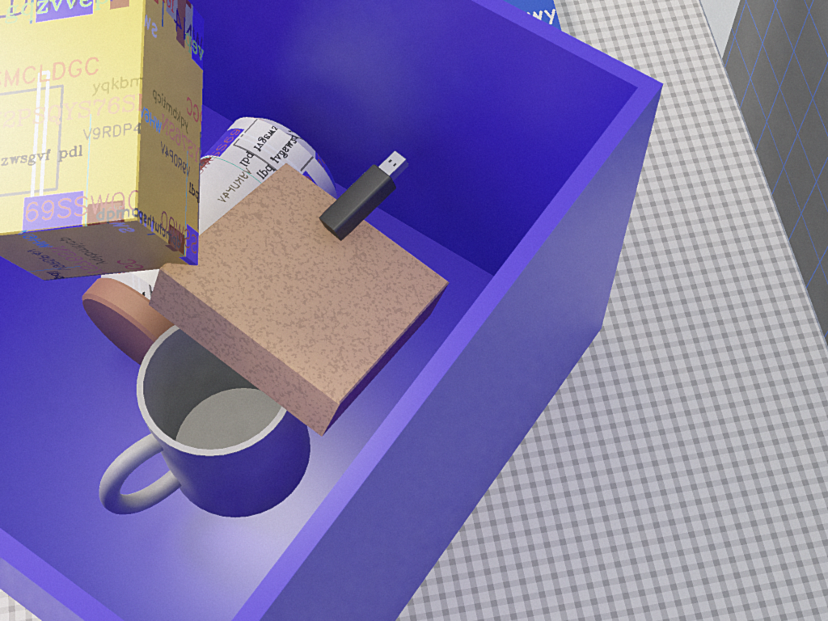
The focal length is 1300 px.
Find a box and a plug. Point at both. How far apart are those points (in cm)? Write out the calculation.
Box: at (298, 298), depth ≈ 60.1 cm
Plug: at (363, 196), depth ≈ 62.2 cm
Gap across the image ≈ 5.7 cm
Depth gap = 62.2 - 60.1 = 2.1 cm
Total distance = sqrt(gap across the image^2 + depth gap^2) = sqrt(5.7^2 + 2.1^2) = 6.1 cm
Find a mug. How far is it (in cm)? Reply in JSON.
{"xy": [208, 420], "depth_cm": 69.2}
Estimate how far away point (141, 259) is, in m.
0.582
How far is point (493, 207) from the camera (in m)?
0.675
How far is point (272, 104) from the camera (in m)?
0.738
